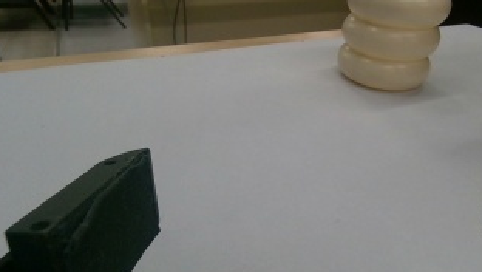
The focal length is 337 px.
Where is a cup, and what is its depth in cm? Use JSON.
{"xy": [394, 34], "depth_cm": 32.7}
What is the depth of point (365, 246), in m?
0.18
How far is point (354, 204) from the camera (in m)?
0.21
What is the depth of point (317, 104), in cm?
32.4
